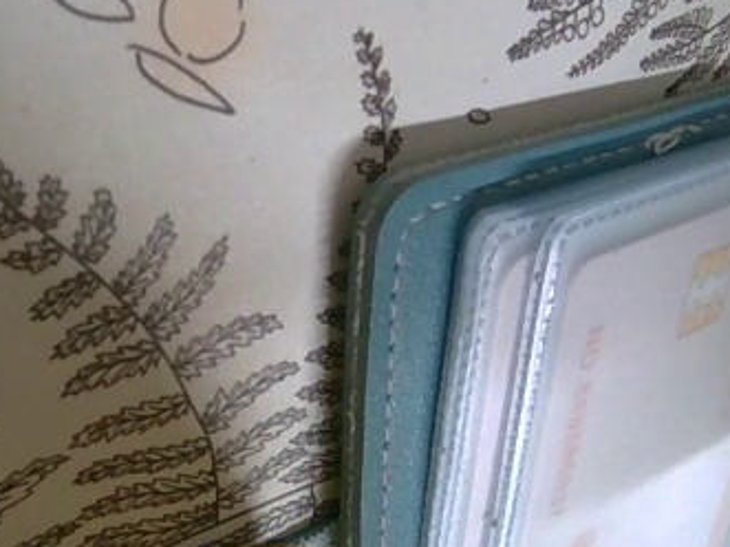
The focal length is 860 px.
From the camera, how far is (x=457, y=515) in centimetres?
9.6

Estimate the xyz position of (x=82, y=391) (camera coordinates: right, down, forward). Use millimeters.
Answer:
(-24, 10, 70)

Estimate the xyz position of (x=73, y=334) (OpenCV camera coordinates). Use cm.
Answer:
(-2.4, 0.5, 6.7)

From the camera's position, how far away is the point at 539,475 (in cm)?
10.0

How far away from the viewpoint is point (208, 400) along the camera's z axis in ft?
0.26

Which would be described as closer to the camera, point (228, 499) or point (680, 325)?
point (228, 499)

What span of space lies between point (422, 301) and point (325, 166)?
0.02 m

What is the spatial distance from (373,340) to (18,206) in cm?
3.6

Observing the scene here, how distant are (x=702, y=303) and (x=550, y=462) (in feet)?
0.09

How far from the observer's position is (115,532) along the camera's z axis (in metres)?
0.08

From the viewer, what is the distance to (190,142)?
6.7 cm

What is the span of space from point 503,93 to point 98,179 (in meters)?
0.04

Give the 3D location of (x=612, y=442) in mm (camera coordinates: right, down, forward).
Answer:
(29, 20, 108)

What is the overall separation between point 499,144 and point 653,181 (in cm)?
1.6

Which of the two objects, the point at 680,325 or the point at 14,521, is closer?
the point at 14,521

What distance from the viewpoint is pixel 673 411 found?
117 mm

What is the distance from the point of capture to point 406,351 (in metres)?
0.09

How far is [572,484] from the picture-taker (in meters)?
0.11

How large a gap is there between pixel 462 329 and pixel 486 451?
0.63 inches

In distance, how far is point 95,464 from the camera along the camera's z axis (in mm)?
74
